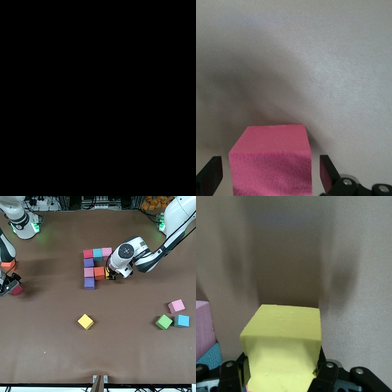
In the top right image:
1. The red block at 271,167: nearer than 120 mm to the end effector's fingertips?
Yes
